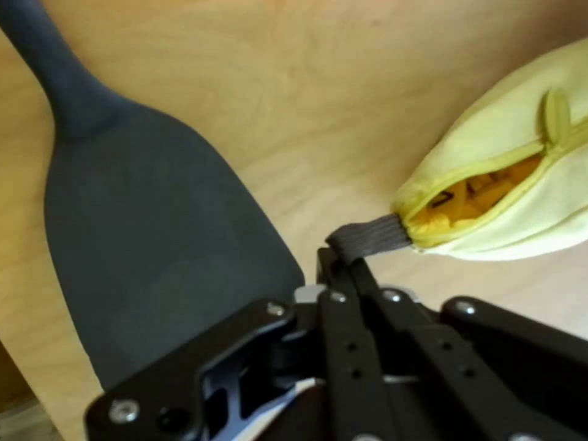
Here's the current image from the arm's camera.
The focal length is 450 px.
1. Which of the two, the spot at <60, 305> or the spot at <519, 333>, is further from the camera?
spot at <60, 305>
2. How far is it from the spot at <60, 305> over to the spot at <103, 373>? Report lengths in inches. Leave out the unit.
2.0
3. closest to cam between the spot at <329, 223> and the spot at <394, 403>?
spot at <394, 403>
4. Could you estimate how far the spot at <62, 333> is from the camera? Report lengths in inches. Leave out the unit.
8.1
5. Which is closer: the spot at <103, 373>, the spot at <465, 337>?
spot at <465, 337>
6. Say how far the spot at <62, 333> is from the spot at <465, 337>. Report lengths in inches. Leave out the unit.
7.0
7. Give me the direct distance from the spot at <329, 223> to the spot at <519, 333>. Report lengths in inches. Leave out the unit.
4.9
